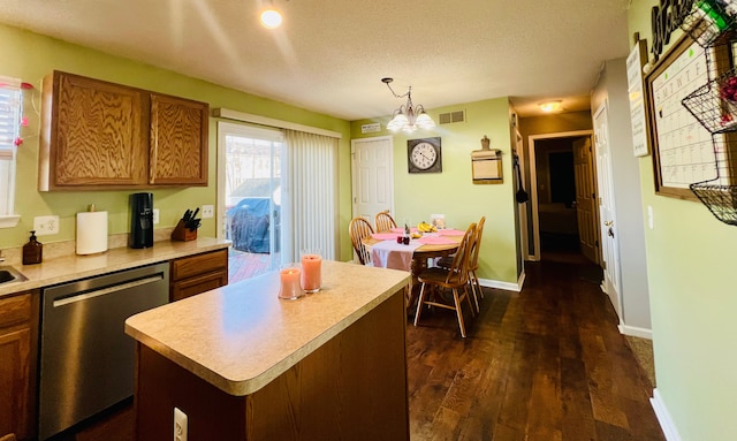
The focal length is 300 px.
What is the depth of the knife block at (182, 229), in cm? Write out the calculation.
Edge pixels: (171, 232), (197, 232)
Actual span ≈ 22.7 cm
Span in pixels = 197 − 171 = 26 px
Depth = focal length × actual span ÷ span in pixels = 300 × 22.7 ÷ 26 = 261.9 cm
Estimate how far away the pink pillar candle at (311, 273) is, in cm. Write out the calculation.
Edge pixels: (311, 253), (311, 292)
Actual span ≈ 15.9 cm
Span in pixels = 292 − 253 = 39 px
Depth = focal length × actual span ÷ span in pixels = 300 × 15.9 ÷ 39 = 122.3 cm
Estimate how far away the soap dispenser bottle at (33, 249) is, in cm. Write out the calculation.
Edge pixels: (32, 230), (32, 264)
Actual span ≈ 21.3 cm
Span in pixels = 264 − 230 = 34 px
Depth = focal length × actual span ÷ span in pixels = 300 × 21.3 ÷ 34 = 187.9 cm
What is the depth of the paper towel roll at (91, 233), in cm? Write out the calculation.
Edge pixels: (91, 211), (91, 254)
Actual span ≈ 29.8 cm
Span in pixels = 254 − 211 = 43 px
Depth = focal length × actual span ÷ span in pixels = 300 × 29.8 ÷ 43 = 207.9 cm
